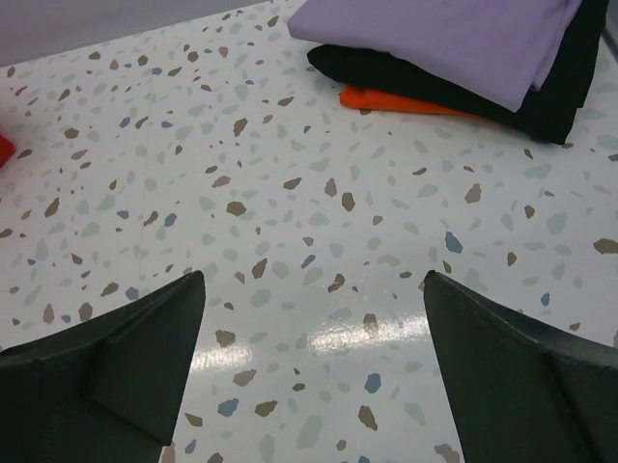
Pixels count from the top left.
<question>What is the depth gap between the gripper fingertips and the lavender t-shirt at <494, 47>, along the approach direction only? Tell me briefly.</question>
<answer>24.3 cm.</answer>
<question>Exercise: find the lateral displacement from the fingertips to the lavender t-shirt at <494, 47>. Tell me briefly.</question>
<answer>Approximately 15.1 cm right.</answer>
